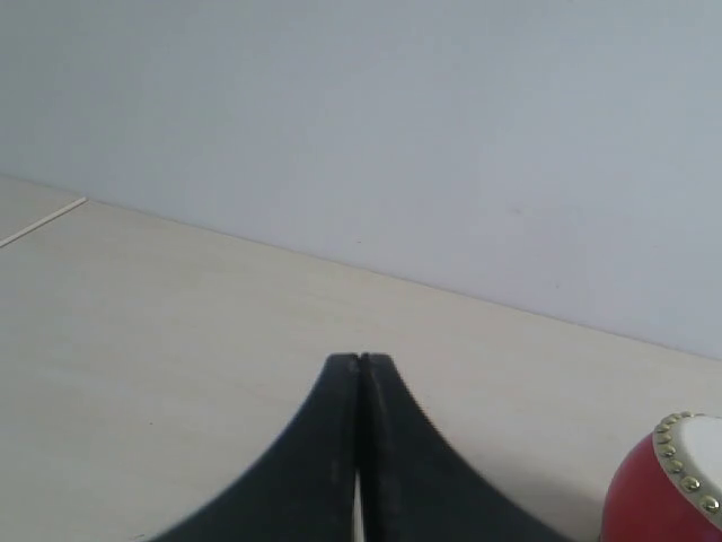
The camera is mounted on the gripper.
distance the spot at pixel (122, 114) and the drum at (666, 489) Answer: 60.3 cm
How far away does the drum at (666, 489) sit from the point where this was shot? Answer: 31.1 cm
What distance is the spot at pixel (178, 127) from the camera at? Answer: 62.0 cm
